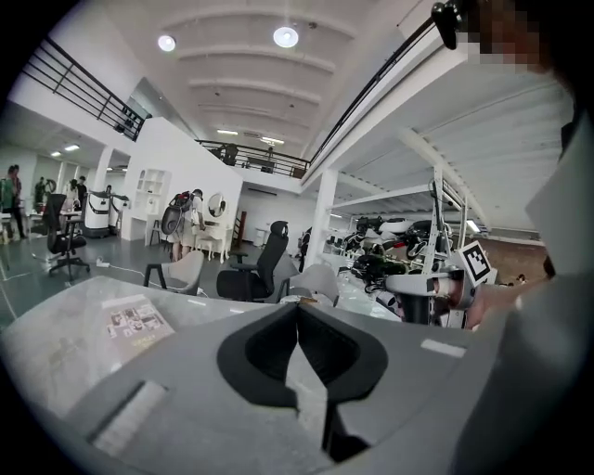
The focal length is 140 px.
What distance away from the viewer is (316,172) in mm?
3388

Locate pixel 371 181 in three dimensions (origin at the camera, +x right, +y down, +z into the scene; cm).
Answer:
(194.9, -139.7, 322.7)

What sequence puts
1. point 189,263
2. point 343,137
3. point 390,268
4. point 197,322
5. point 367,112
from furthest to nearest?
point 343,137 > point 367,112 > point 390,268 > point 189,263 > point 197,322

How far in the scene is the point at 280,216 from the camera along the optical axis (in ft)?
17.666

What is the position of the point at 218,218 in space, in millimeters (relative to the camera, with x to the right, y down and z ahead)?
(-1907, -418, 3185)

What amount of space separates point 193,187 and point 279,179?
281.6 cm

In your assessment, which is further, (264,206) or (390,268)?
(264,206)

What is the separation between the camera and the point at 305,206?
5513 millimetres

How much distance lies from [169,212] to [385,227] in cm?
283.5

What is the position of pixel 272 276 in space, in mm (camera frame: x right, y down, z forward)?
(-249, 429, 1432)

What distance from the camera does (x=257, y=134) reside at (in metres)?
6.739

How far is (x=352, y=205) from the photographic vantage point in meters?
1.831

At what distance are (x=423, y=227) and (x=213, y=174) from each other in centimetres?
406.5

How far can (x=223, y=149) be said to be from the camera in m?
4.822

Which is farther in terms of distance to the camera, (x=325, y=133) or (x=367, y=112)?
(x=325, y=133)

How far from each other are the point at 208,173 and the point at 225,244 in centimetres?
189.6

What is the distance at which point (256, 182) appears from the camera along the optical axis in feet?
15.255

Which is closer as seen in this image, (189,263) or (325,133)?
(189,263)

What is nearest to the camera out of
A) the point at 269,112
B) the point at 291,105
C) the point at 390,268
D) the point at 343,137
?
the point at 390,268

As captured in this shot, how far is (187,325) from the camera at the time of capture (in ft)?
1.146

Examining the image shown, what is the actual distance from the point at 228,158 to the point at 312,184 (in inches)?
141.04

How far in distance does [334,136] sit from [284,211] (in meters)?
3.518

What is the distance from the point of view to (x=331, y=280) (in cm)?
128.6
